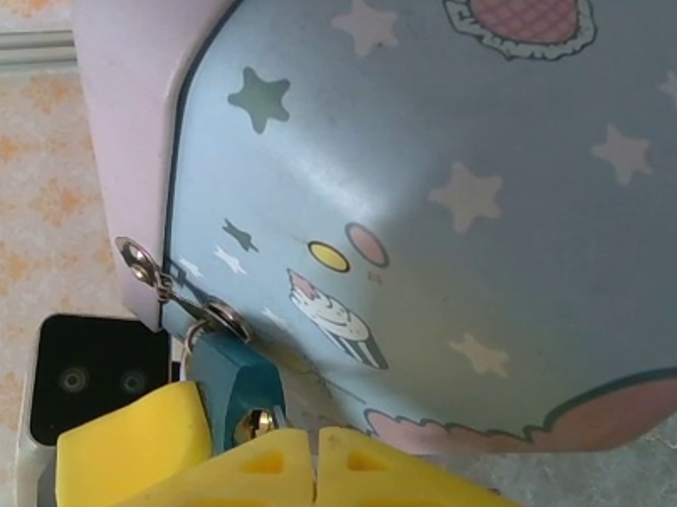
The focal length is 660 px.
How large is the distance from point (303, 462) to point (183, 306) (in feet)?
0.179

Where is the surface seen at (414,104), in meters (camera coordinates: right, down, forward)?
(0.008, -0.016, 0.069)

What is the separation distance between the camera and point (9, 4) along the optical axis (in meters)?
0.697

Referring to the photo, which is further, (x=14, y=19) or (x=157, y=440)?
(x=14, y=19)

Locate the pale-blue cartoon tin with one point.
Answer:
[531,153]

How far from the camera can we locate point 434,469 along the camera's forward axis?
0.080 metres

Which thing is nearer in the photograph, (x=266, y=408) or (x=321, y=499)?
(x=321, y=499)

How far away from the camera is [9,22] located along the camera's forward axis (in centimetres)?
72.9

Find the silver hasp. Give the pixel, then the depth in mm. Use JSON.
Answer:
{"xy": [215, 313], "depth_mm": 121}

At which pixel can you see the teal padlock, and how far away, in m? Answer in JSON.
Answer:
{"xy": [219, 376], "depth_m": 0.115}

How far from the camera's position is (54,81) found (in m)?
0.775

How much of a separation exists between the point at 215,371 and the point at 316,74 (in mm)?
64

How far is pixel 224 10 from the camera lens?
0.233 ft

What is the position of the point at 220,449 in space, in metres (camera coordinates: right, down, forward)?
(-0.020, 0.033, 0.112)

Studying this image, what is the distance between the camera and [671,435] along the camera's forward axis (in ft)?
0.635

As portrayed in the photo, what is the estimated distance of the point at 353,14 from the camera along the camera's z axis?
71 mm

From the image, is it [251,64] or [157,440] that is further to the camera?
[157,440]

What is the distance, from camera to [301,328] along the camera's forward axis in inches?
4.13

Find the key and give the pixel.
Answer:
(264, 418)

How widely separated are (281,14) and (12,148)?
2.538 ft

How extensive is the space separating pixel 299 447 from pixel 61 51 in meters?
0.798
